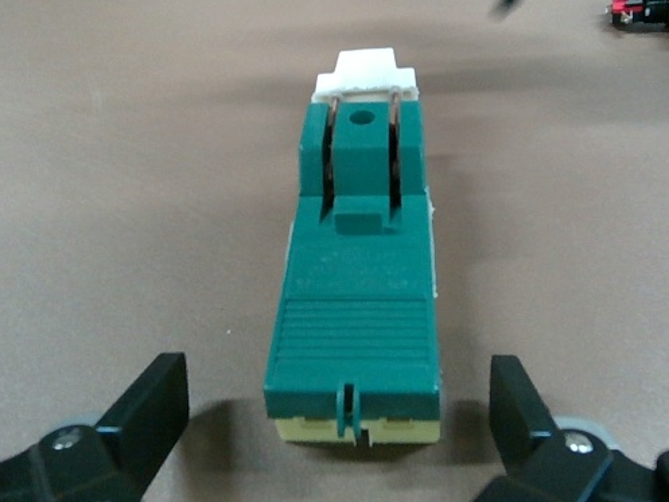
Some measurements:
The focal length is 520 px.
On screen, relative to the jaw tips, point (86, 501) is lower.
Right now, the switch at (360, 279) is 41 millimetres from the gripper tips.
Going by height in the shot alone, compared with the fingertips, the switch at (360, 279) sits higher.
